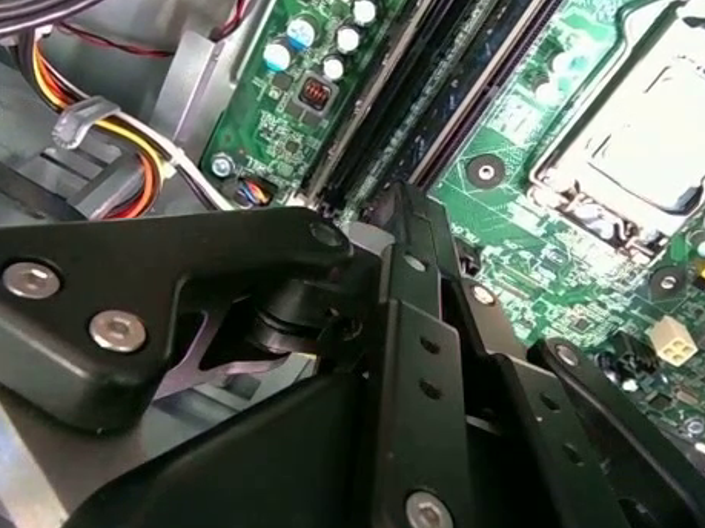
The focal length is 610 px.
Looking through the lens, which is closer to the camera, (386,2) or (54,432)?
(54,432)

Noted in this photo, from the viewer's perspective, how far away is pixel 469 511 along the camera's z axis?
6.6 cm

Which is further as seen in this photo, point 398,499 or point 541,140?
point 541,140

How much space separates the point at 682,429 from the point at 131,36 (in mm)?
251

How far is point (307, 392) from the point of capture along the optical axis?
0.084 m

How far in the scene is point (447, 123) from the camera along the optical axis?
17.3 centimetres

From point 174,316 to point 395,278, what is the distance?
0.144 ft

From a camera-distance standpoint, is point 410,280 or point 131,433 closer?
point 131,433

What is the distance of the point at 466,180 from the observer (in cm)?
19.5

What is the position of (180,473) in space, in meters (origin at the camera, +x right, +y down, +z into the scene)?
(-0.018, 0.022, 0.064)

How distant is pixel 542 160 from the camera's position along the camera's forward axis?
18.4cm

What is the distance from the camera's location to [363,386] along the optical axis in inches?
3.49

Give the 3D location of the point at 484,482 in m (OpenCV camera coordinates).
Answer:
(0.018, 0.030, 0.082)

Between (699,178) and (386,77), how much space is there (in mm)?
100

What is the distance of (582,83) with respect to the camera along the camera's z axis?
0.174m

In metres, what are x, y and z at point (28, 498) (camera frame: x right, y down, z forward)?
(-0.036, 0.026, 0.068)

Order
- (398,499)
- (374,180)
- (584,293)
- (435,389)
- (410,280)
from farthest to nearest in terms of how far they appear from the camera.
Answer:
(584,293) → (374,180) → (410,280) → (435,389) → (398,499)

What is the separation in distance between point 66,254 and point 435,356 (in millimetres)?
54

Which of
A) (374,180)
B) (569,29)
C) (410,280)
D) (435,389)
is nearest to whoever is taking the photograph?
(435,389)

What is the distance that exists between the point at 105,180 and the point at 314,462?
12.7cm

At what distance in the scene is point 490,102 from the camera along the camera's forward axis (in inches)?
6.99

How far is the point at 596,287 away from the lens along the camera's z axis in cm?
21.0
